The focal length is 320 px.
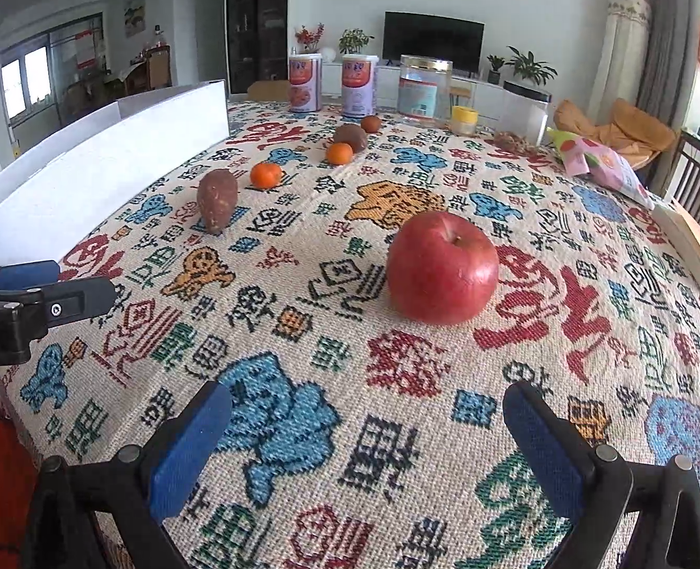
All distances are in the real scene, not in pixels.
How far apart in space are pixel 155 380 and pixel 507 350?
0.680ft

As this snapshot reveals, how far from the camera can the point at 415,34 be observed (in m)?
2.115

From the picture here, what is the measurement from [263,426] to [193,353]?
0.065m

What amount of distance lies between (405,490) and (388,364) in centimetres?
6.8

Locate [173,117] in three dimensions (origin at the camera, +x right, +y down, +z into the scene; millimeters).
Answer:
(-231, -215, 332)

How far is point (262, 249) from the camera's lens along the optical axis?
0.238m

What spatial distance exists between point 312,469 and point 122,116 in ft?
2.337

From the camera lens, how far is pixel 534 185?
1.163 ft

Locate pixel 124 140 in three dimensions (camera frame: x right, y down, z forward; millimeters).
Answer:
(-258, -163, 273)

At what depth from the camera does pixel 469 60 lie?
2097 millimetres

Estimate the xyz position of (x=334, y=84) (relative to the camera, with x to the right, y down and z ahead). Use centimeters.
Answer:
(-16.4, -183.5, 255.4)

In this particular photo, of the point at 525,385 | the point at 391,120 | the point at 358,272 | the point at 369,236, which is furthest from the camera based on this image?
the point at 391,120

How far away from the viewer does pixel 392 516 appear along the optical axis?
112 mm

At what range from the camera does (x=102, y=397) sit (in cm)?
14.3

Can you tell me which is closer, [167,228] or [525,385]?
[525,385]

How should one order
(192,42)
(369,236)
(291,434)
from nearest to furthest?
(291,434) → (369,236) → (192,42)

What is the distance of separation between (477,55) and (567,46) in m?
0.818

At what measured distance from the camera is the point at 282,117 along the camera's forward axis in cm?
52.3

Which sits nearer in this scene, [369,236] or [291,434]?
[291,434]

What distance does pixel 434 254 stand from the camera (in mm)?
158

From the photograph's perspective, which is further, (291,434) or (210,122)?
(210,122)

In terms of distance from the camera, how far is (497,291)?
21.0 cm

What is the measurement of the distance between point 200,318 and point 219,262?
5.5 centimetres
